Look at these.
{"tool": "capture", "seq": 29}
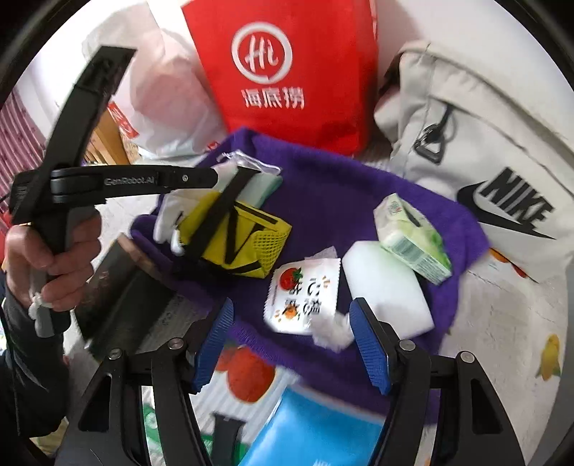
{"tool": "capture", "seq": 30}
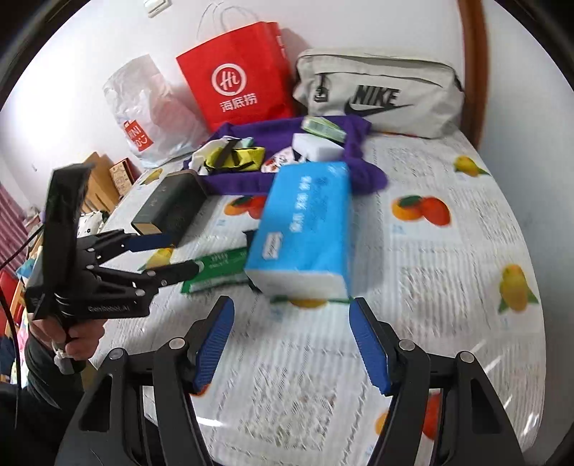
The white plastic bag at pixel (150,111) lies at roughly 0.381m from the camera.
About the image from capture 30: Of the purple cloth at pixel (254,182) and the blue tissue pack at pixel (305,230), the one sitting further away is the purple cloth.
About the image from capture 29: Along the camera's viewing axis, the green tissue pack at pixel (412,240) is 0.138m out.
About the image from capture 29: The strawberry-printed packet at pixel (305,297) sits 0.172m from the camera.
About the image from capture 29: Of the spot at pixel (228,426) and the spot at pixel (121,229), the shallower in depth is the spot at pixel (228,426).
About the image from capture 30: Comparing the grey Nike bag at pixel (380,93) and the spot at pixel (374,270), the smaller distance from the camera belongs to the spot at pixel (374,270).
